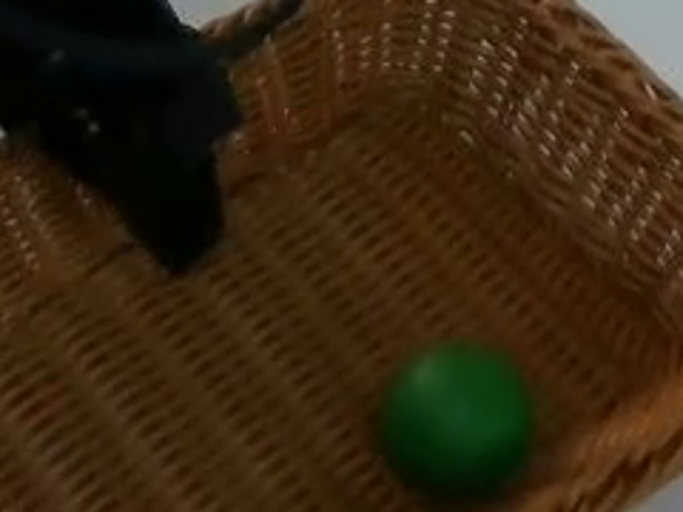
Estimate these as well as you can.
What gripper opening do I need for the green ball located at <456, 422>? Measure in centimeters. Answer in a sentence.
The real-world width of the green ball located at <456, 422> is close to 4.4 cm.
Please report the distance between the lens and the green ball located at <456, 422>. Measure in centimeters. Answer in a sentence.
The depth at the green ball located at <456, 422> is 49.2 cm.
